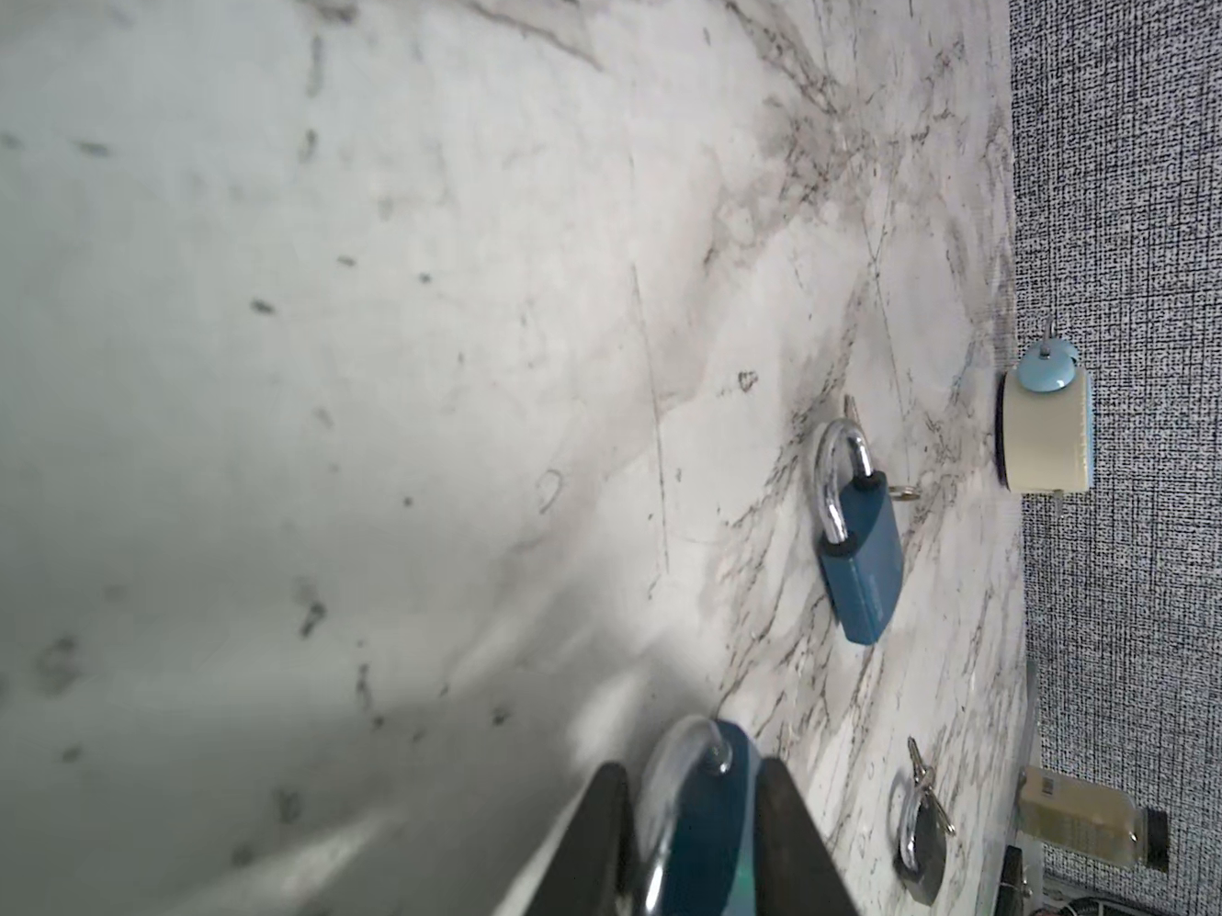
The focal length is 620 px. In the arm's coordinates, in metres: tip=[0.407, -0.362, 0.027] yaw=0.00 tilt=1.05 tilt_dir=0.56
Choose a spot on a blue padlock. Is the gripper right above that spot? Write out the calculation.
Blue padlock: at (861, 537)
Going straight down, the gripper lands at: (660, 791)
Error right in the image ≈ 0.094 m
Error up in the image ≈ 0.027 m
Image right, in the arm's axes = (cos(yaw), sin(yaw)) = (cos(0.00), sin(0.00)) = (1.000, 0.000)
Image up, in the arm's axes = (-sin(yaw), cos(yaw)) = (0.000, 1.000)
Move = error right × image right + error up × image up = 0.094 × (1.000, 0.000) + 0.027 × (0.000, 1.000) = (0.094, 0.027) m
Target = tip + move = (0.407, -0.362) + (0.094, 0.027) = (0.501, -0.335) m
Distance to move = √(0.094² + 0.027²) = 0.098 m
Lined up (within 0.02 m)? 0.098 ≥ 0.02, so no
